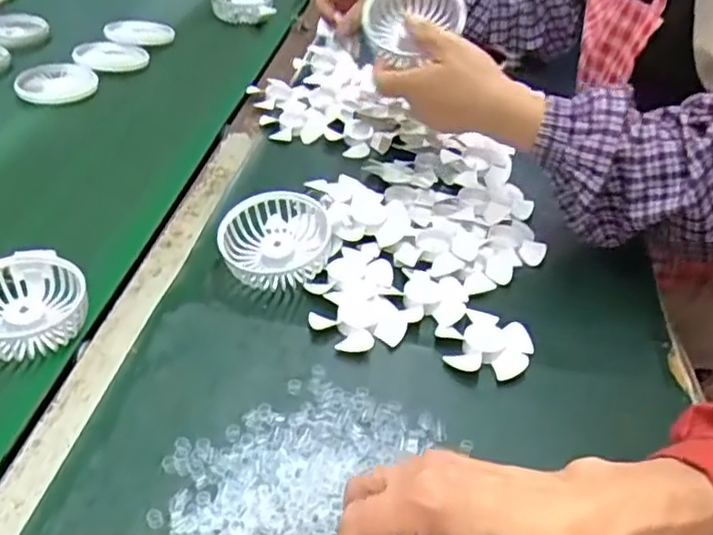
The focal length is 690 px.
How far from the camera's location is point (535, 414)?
47.2 cm

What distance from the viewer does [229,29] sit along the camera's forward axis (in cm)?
101.4

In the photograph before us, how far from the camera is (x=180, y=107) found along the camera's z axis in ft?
3.07

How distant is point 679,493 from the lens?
31.0cm

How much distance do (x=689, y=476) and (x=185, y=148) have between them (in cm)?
77.6

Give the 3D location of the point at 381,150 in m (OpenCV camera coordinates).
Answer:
(0.027, -0.123, 0.744)

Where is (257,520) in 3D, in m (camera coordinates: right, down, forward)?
(-0.054, 0.139, 0.373)

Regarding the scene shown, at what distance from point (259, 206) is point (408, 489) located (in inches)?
13.17

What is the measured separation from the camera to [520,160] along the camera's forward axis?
0.70 metres

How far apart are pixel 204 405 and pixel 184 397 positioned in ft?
0.05

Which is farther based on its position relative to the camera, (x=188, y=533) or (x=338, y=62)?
(x=338, y=62)

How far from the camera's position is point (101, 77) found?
32.81 inches

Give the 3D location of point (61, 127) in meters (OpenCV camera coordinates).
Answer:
(-0.339, -0.160, 0.811)

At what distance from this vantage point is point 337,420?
446mm

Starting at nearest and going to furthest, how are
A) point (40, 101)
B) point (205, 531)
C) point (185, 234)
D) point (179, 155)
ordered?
point (205, 531) → point (185, 234) → point (40, 101) → point (179, 155)

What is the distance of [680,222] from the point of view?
0.54 meters

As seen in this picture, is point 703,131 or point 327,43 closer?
point 703,131

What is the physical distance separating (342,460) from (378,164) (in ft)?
1.19

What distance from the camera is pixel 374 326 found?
517mm

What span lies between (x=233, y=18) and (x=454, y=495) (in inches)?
34.72

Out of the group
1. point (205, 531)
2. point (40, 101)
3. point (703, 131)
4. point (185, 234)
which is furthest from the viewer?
point (40, 101)

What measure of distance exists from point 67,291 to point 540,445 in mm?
368

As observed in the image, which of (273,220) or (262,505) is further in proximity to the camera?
(273,220)
